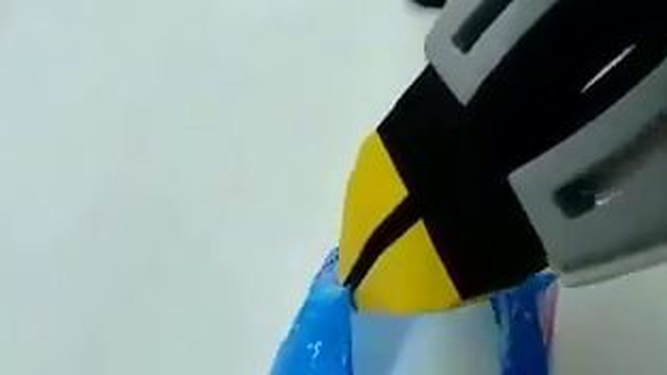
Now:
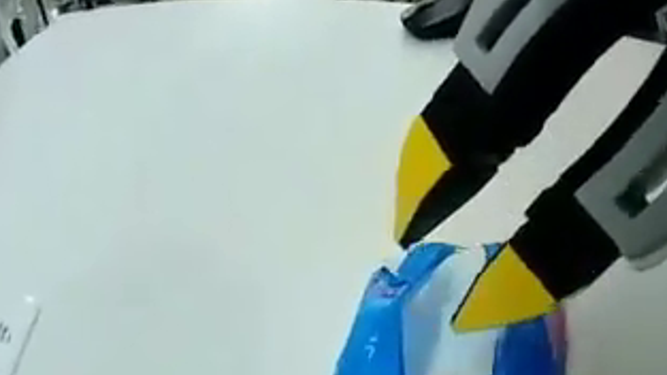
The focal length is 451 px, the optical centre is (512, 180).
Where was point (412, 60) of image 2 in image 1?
[409, 26]
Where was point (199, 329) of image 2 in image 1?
[137, 288]
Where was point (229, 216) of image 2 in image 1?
[187, 165]
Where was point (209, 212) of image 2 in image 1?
[167, 158]
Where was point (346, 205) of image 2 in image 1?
[317, 169]
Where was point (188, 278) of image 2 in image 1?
[134, 228]
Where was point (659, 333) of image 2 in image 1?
[647, 352]
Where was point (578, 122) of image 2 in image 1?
hidden
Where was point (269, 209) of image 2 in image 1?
[232, 163]
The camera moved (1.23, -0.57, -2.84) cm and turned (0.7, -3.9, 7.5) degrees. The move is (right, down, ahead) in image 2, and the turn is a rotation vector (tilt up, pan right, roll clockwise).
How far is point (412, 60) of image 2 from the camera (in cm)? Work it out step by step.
Same point in image 1: (409, 26)
Lens distortion: too large to triangulate
Depth ≈ 40.1 cm
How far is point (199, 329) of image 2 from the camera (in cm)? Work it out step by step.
Same point in image 1: (137, 288)
Lens distortion: too large to triangulate
Depth ≈ 19.9 cm
